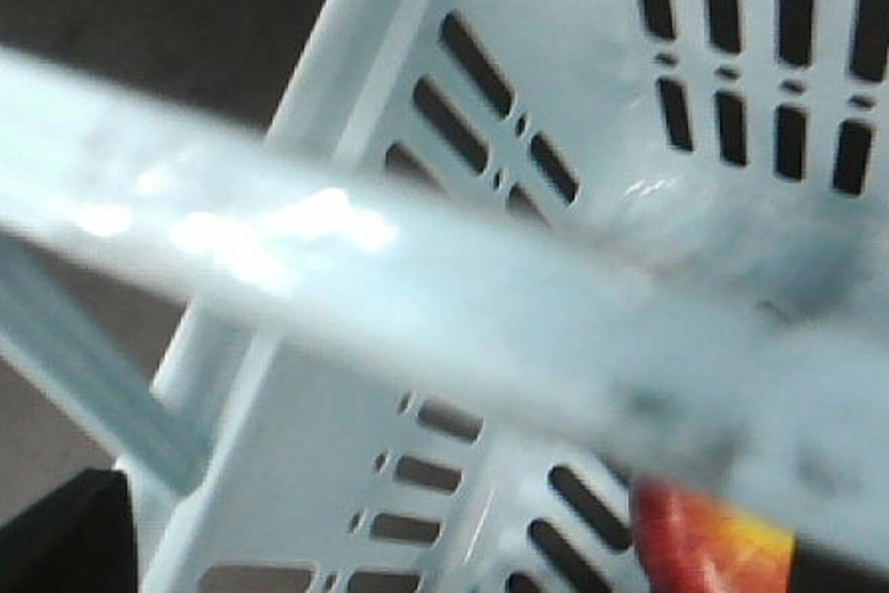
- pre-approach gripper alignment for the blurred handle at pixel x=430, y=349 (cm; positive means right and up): -0.3, 4.0
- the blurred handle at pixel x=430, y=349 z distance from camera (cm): 7.8
